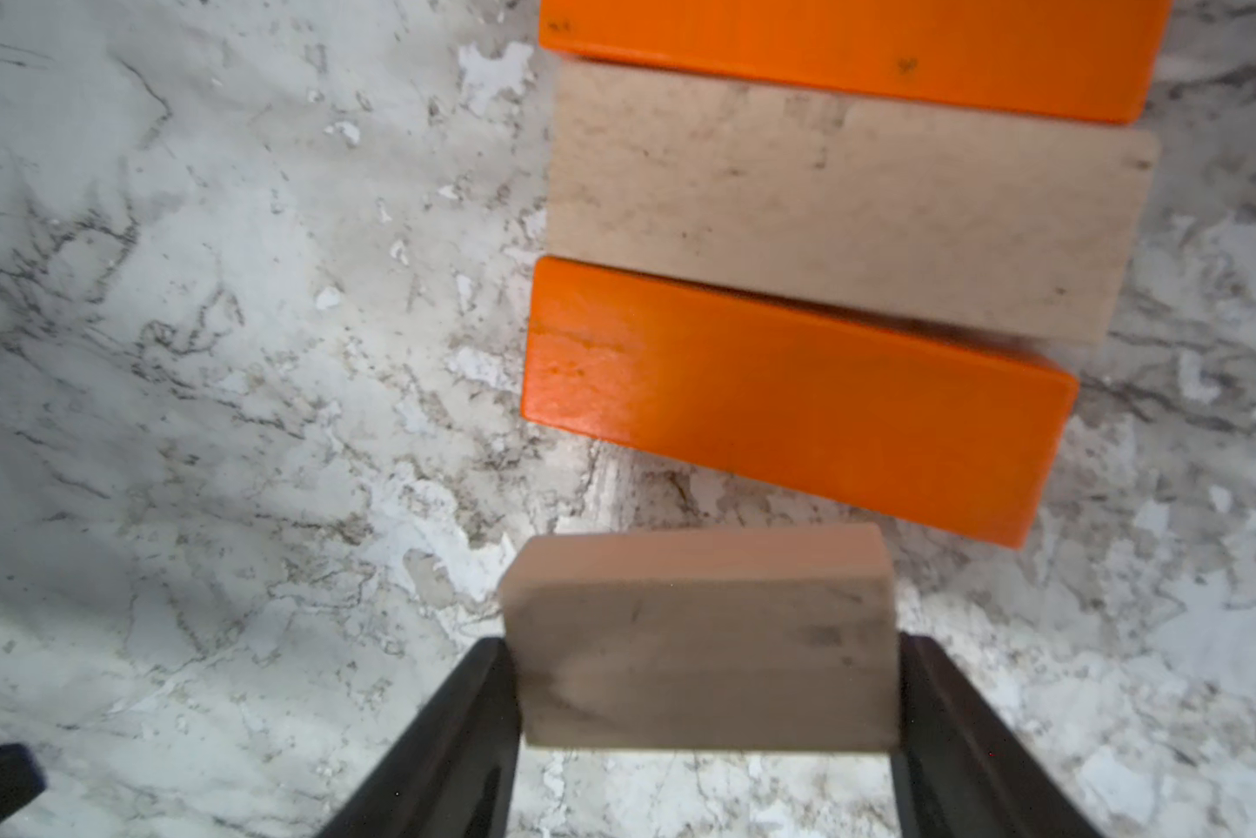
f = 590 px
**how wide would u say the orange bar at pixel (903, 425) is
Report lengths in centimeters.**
The orange bar at pixel (903, 425): about 2.8 cm.

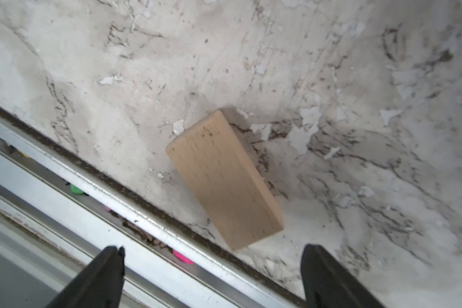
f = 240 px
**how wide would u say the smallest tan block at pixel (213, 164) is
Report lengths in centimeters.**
The smallest tan block at pixel (213, 164): about 3.0 cm.

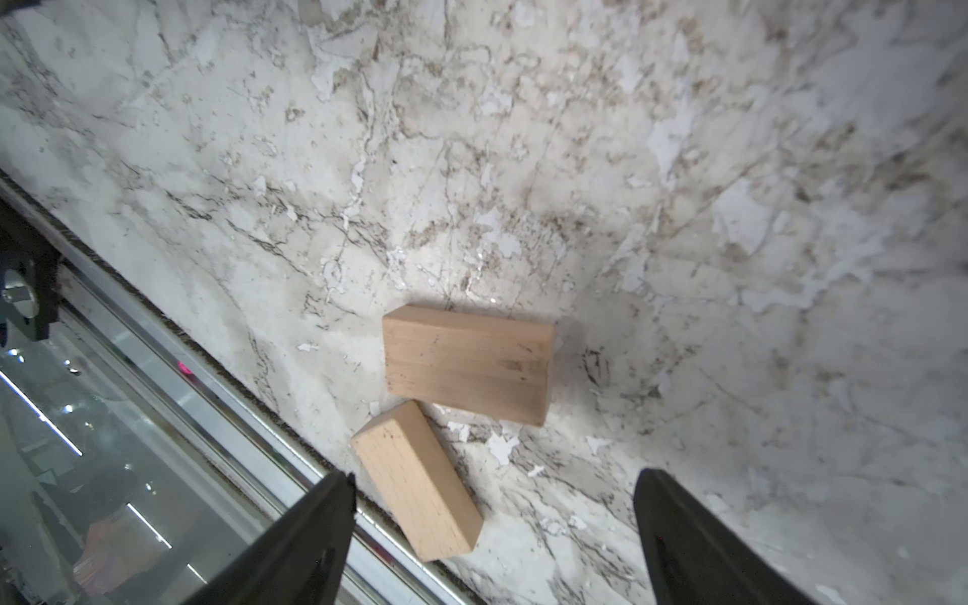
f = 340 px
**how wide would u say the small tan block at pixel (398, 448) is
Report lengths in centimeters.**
The small tan block at pixel (398, 448): about 3.1 cm.

